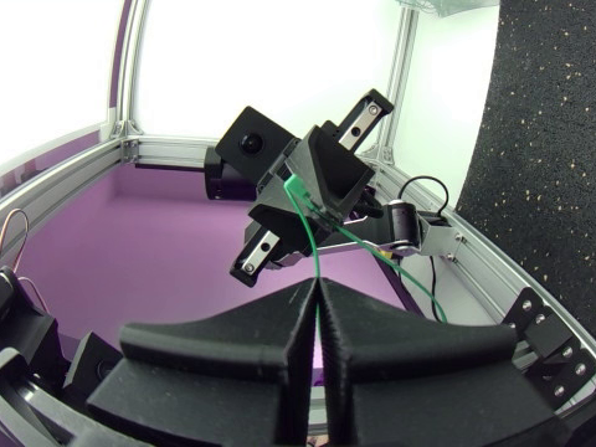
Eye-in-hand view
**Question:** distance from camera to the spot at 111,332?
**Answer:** Approximately 1186 mm.

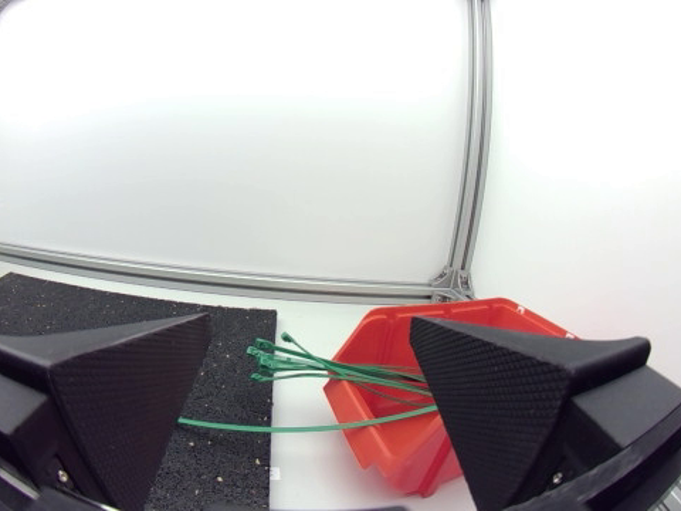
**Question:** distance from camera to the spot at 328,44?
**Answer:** Approximately 532 mm.

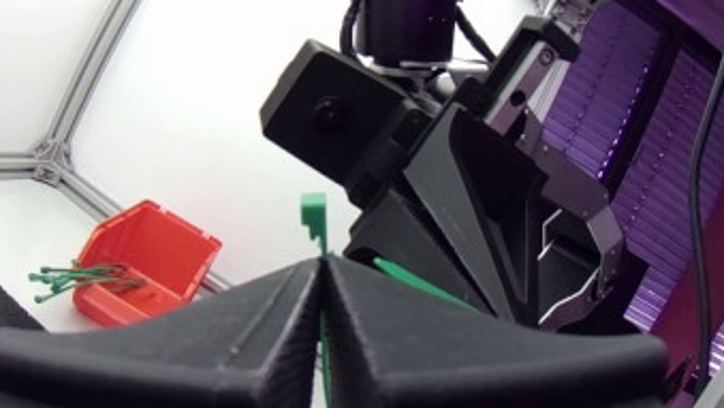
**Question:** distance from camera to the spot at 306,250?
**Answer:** Approximately 832 mm.

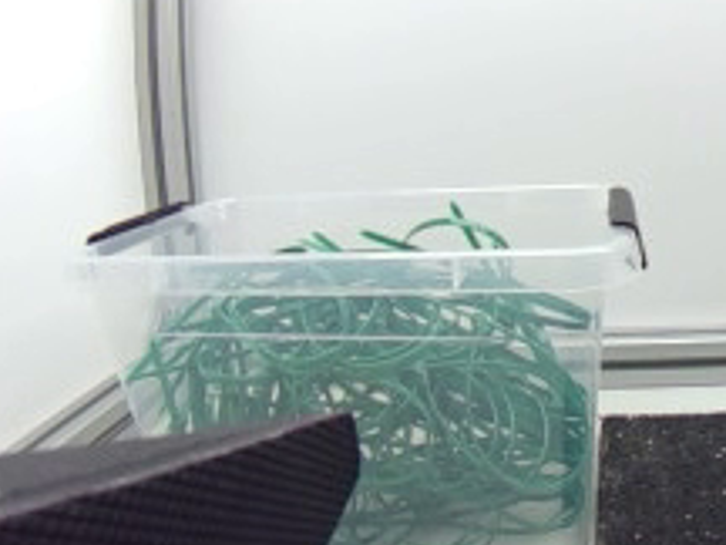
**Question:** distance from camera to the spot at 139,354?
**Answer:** Approximately 382 mm.

